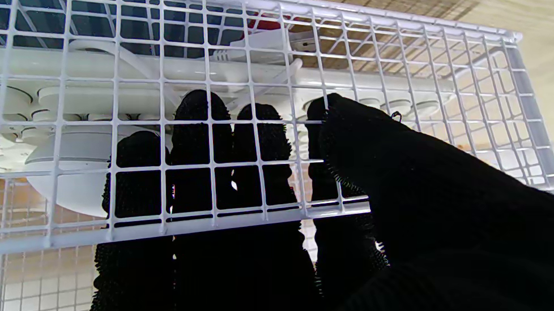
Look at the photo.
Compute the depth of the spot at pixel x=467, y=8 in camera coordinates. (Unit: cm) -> Roughly 16.0 centimeters
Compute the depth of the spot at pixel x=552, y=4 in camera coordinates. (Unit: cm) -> Roughly 16.2 centimeters
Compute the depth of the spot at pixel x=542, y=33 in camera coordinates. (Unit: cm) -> Roughly 19.3 centimeters
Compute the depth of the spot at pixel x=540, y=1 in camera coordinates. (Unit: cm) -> Roughly 15.8 centimeters
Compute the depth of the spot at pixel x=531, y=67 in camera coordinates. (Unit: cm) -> Roughly 24.8 centimeters
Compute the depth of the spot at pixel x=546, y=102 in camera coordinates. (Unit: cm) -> Roughly 35.8 centimeters
